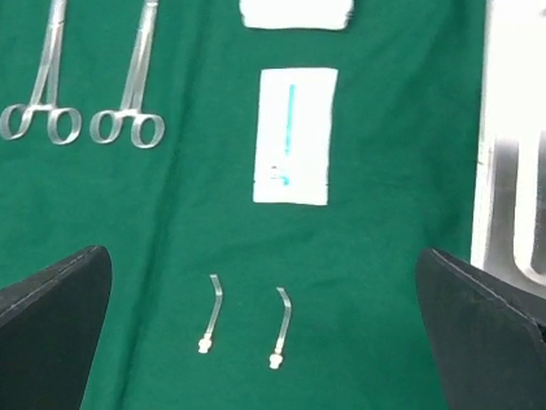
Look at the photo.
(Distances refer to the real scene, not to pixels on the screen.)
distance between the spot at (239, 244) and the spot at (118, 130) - 13 centimetres
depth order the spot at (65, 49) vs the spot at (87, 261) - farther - the spot at (65, 49)
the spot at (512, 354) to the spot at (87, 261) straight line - 10 centimetres
